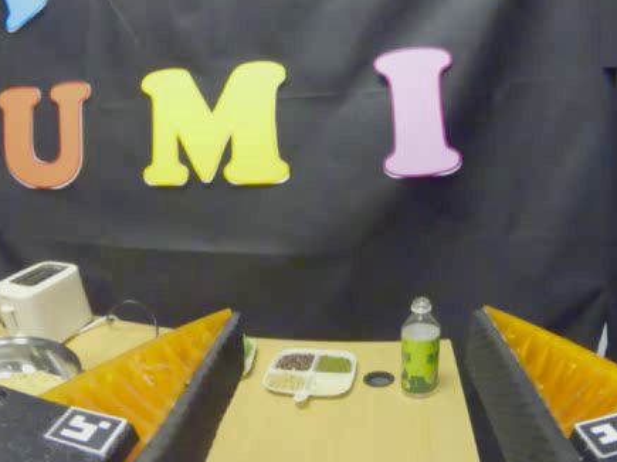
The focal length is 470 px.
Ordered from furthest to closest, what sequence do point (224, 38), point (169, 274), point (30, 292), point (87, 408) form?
point (169, 274)
point (224, 38)
point (30, 292)
point (87, 408)

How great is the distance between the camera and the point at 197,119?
103.1 centimetres

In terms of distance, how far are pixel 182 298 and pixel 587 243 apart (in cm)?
97.0

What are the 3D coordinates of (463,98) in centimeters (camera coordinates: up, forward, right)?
(30.9, 88.0, 32.5)

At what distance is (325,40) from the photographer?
37.04 inches

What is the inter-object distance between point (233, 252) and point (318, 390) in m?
0.448

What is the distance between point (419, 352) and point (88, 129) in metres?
0.966

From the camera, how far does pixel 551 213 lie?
0.894 m

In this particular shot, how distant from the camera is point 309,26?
94.4 cm

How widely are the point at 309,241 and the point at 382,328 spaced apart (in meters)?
0.296

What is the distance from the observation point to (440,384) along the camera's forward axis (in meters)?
0.745

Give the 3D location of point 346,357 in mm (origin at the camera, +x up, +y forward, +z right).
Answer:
(-281, 852, 68)

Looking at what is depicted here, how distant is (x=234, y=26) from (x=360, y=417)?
0.968 m

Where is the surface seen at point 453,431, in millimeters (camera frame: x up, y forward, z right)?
(-359, 615, 205)

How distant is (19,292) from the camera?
799mm

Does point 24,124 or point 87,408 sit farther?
point 24,124

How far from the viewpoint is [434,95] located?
90.3 centimetres

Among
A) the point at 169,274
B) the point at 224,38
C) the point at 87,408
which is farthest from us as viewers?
the point at 169,274

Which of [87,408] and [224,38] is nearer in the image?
[87,408]

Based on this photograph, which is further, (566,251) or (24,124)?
(24,124)

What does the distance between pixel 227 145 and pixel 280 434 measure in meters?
0.711

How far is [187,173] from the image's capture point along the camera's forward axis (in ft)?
3.473

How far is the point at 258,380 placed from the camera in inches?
32.28
